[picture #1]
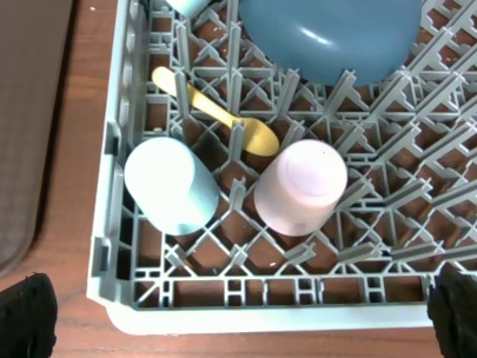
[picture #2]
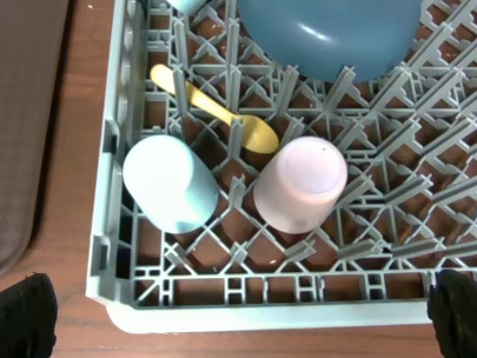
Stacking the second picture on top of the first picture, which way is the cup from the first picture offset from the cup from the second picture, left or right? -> left
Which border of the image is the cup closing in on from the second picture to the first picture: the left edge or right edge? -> left edge
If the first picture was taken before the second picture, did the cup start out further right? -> no
